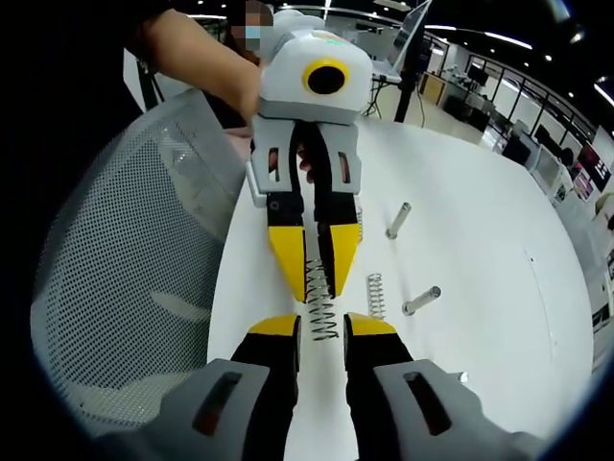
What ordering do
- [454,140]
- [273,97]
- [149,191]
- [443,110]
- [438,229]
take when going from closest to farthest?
[273,97] < [149,191] < [438,229] < [454,140] < [443,110]

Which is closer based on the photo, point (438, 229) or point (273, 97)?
point (273, 97)

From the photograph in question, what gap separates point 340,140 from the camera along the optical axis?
0.459ft

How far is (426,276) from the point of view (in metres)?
0.229

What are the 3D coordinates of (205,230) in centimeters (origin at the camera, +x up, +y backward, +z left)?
(-0.4, -23.7, 14.1)

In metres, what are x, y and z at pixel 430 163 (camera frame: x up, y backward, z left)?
(0.148, -0.404, -0.269)

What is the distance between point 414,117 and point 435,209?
10.614 feet

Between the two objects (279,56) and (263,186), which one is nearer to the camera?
(279,56)

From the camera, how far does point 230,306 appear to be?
191mm

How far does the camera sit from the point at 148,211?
16.1 centimetres

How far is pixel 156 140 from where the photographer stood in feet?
0.548

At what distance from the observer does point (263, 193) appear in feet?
0.407

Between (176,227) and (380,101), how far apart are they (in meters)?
3.513

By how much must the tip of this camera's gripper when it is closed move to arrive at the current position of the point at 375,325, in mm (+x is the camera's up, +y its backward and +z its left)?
(14, 37, -26)

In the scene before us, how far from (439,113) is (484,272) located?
4631 millimetres

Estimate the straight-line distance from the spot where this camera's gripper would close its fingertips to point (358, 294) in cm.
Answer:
9.7

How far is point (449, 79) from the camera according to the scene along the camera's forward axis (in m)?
3.103

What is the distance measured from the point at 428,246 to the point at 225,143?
34.7cm

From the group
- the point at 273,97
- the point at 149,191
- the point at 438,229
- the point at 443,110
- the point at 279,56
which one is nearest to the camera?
the point at 279,56

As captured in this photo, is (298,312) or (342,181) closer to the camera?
(342,181)

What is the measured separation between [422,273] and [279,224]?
0.202m

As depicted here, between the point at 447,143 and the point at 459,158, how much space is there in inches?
3.39

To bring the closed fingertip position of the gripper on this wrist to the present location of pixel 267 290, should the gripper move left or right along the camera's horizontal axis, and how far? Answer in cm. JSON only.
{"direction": "left", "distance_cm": 5.5}

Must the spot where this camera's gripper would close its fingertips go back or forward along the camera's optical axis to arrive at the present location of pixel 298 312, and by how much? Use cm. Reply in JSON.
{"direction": "forward", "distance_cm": 6.9}

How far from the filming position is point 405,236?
0.266 m

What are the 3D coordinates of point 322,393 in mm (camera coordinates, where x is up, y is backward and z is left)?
(-155, -143, -7)

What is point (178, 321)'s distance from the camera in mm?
169
